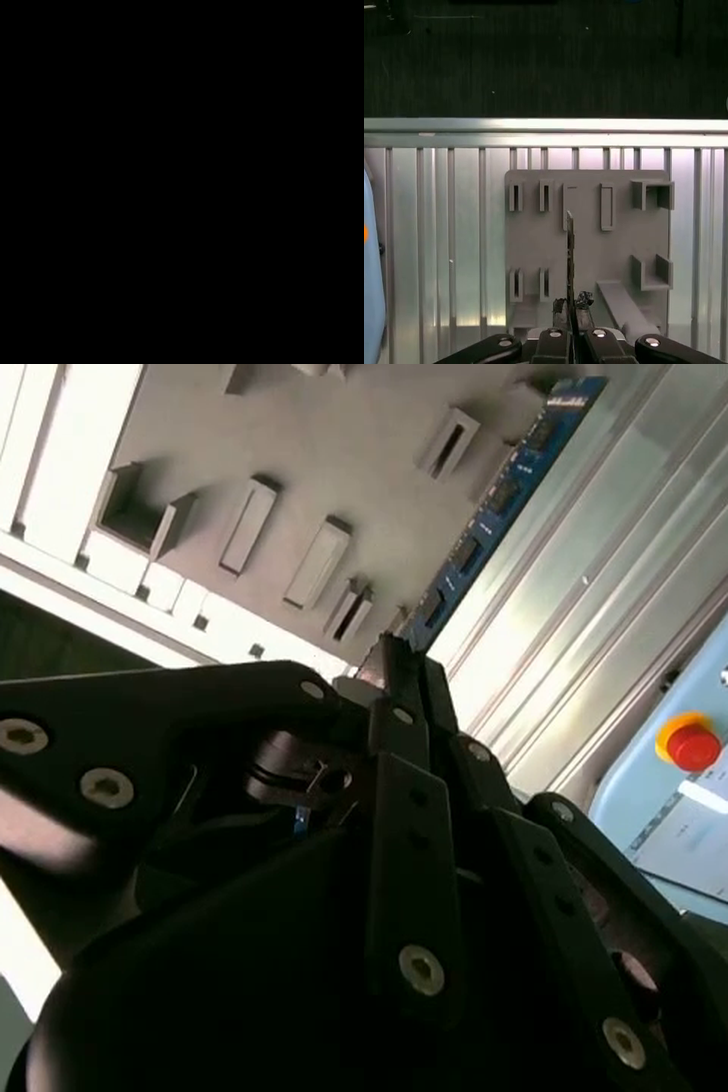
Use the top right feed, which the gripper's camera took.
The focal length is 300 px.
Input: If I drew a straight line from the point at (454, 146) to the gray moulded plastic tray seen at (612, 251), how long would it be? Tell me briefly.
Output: Estimated: 24.0 cm.
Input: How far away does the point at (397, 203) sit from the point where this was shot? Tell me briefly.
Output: Roughly 38.3 cm.
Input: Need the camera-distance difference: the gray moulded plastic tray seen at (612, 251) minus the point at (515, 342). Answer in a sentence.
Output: It's 27.1 cm farther away.
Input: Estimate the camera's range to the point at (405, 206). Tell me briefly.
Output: Roughly 38.3 cm.
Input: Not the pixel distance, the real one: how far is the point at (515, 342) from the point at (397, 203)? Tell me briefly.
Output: About 32.9 cm apart.
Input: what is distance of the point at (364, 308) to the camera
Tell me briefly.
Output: 34.8 cm, roughly.
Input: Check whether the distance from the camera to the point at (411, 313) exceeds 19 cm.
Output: yes
